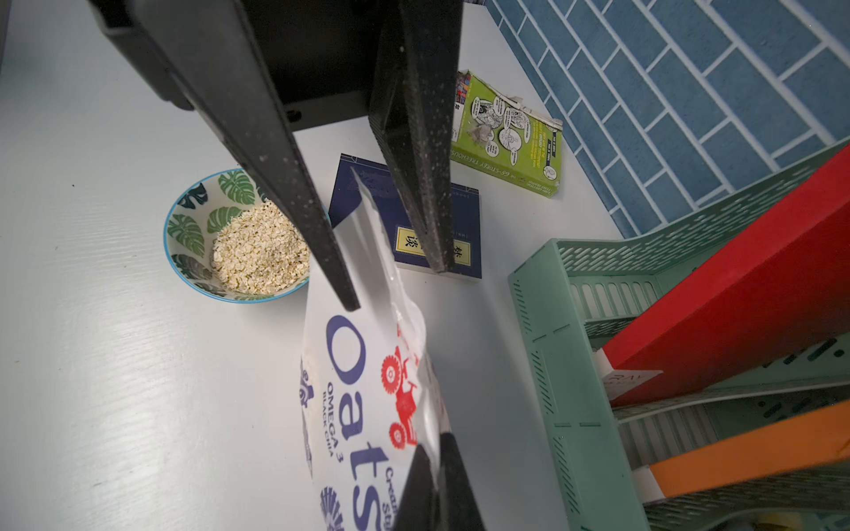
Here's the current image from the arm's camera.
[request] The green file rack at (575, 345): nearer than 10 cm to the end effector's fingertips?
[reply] no
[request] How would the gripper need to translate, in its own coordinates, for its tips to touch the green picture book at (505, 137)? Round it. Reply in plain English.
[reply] 11 cm to the right, 6 cm up and 43 cm forward to reach the green picture book at (505, 137).
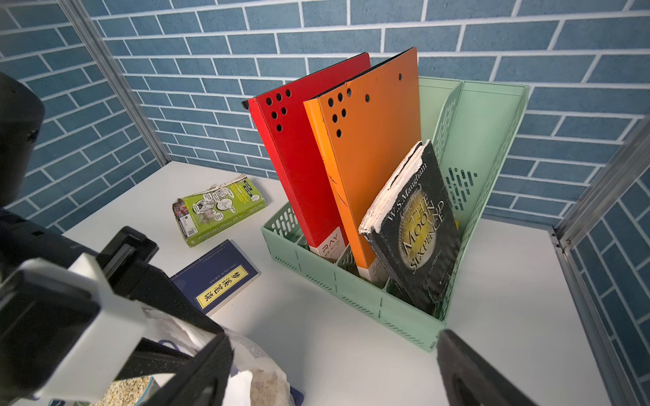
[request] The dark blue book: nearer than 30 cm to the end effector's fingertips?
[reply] no
